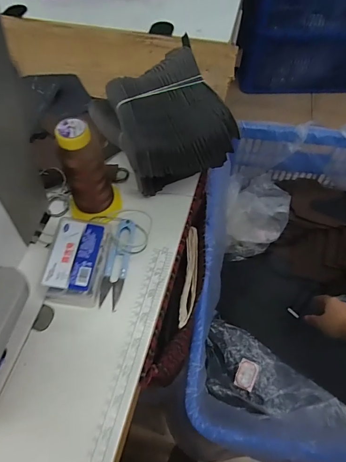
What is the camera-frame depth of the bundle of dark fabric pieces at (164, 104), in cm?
38.8
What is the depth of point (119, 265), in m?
0.351
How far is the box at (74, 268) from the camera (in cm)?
34.0
